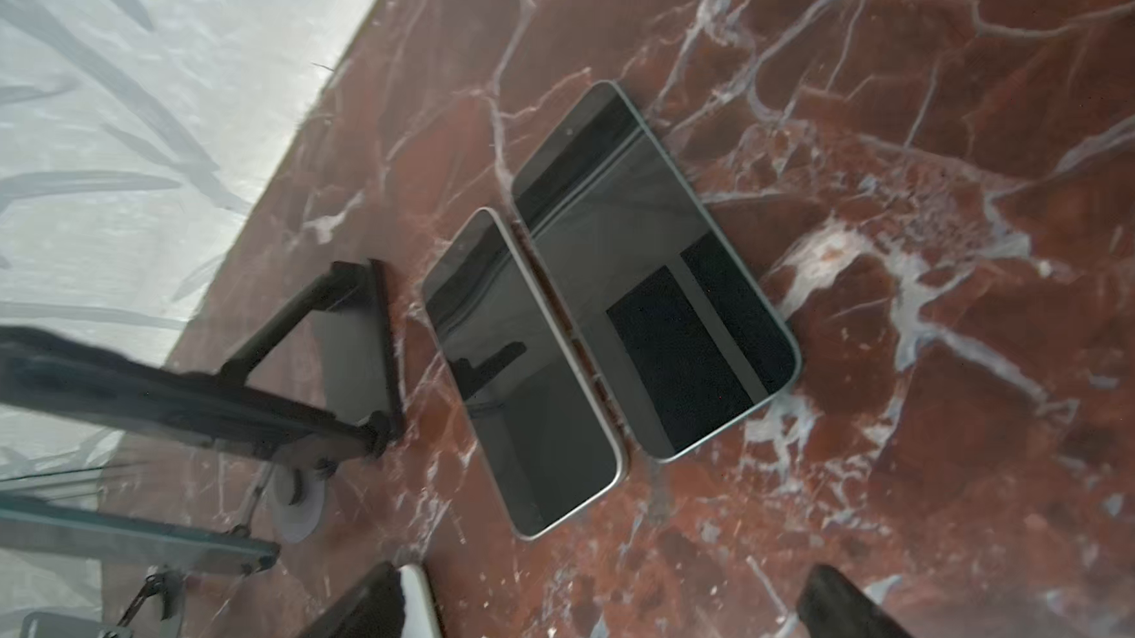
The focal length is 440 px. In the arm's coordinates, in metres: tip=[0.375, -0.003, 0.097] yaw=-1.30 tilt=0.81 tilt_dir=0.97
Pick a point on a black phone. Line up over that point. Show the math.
Black phone: at (542, 427)
Spot straight below the gripper: (719, 501)
Offset right in the picture ≈ -0.079 m
Offset up in the picture ≈ 0.024 m
Picture right, in the arm's axes = (cos(yaw), sin(yaw)) = (cos(-1.30), sin(-1.30)) = (0.267, -0.964)
Picture up, in the arm's axes = (-sin(yaw), cos(yaw)) = (0.964, 0.267)
Move = offset right * picture right + offset up * picture up = -0.079 * (0.267, -0.964) + 0.024 * (0.964, 0.267) = (0.002, 0.083) m
Goal = tip + move = (0.375, -0.003) + (0.002, 0.083) = (0.377, 0.080) m
Distance to move = sqrt(0.002^2 + 0.083^2) = 0.083 m
Lined up before the move (within 0.02 m)? 0.083 >= 0.02, so no
